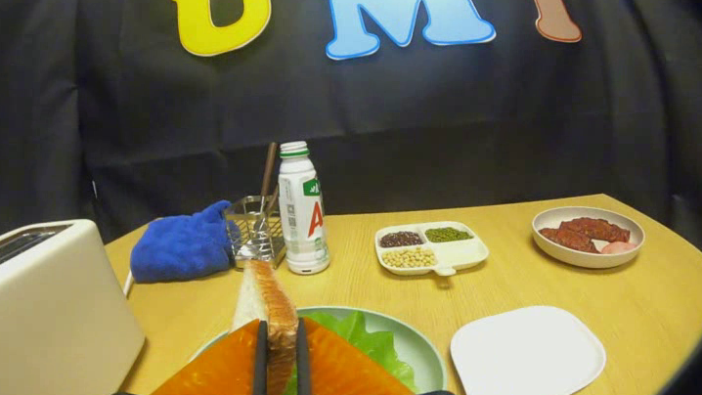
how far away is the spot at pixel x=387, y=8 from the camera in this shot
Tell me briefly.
57.1 centimetres or so.
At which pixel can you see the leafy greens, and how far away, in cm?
x=368, y=341, 25.6 centimetres
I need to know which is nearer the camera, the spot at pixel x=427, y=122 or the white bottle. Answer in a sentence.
The white bottle is in front.
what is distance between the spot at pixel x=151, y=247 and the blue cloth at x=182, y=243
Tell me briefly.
Roughly 5.2 centimetres.
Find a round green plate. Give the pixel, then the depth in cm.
x=428, y=352, 23.2 centimetres
